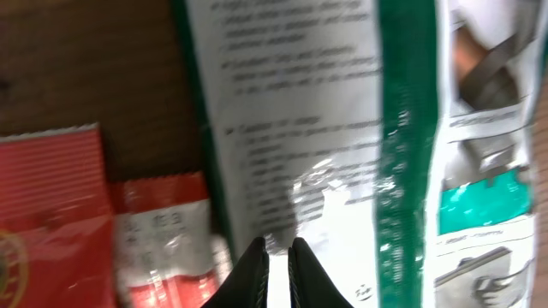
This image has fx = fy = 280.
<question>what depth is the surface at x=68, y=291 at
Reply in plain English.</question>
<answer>The distance from the camera to the surface at x=68, y=291 is 0.08 metres.</answer>
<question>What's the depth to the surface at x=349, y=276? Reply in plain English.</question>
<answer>The surface at x=349, y=276 lies at roughly 0.11 metres from the camera.</answer>
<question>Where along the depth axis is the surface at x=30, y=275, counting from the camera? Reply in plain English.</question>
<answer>The range from the camera to the surface at x=30, y=275 is 0.07 metres.</answer>
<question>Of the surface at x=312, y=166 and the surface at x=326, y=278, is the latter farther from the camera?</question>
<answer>no</answer>
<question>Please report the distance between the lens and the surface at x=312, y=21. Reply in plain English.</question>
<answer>From the lens, the surface at x=312, y=21 is about 0.08 metres away.</answer>
